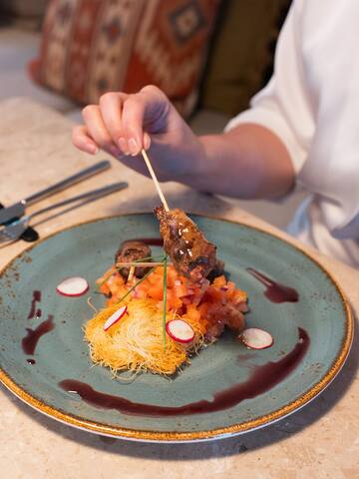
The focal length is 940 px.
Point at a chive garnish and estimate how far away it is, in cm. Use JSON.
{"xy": [165, 299], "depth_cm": 69.8}
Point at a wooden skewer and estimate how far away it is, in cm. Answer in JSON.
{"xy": [155, 180], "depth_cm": 72.1}
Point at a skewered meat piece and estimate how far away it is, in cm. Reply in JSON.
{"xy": [185, 244], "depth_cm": 69.6}
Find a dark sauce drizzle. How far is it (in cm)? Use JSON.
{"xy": [200, 407], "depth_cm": 63.1}
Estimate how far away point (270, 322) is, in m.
0.726
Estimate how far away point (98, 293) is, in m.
0.754
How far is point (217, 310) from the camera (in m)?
0.712
